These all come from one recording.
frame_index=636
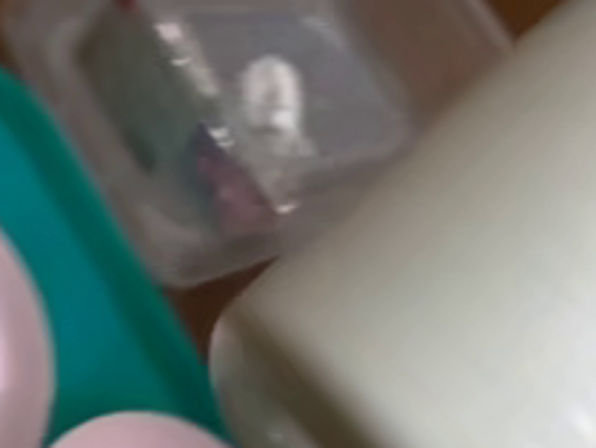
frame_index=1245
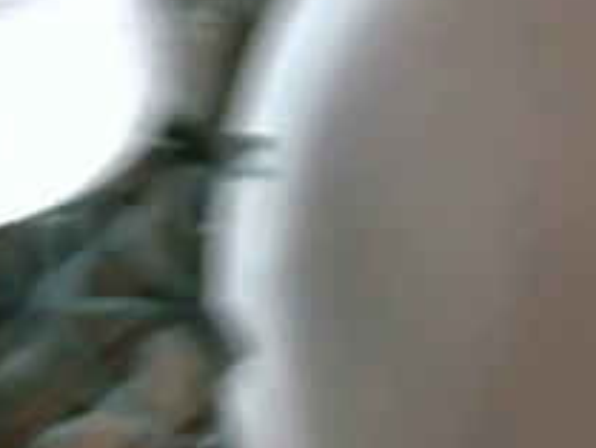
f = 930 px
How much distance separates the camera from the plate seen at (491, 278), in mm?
218 millimetres
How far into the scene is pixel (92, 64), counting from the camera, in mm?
200 millimetres
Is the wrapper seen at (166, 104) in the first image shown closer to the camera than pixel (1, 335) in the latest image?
No
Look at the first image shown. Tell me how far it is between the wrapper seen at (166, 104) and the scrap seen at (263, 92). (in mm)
120 millimetres
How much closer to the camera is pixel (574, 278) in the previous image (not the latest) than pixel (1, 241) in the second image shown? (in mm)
174 millimetres
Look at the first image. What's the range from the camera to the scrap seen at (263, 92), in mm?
556 millimetres
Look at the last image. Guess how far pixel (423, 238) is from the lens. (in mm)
244 millimetres
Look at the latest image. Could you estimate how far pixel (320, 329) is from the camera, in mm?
273 millimetres
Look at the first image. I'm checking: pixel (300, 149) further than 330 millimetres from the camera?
Yes
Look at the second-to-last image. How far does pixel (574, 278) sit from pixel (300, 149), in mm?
443 millimetres
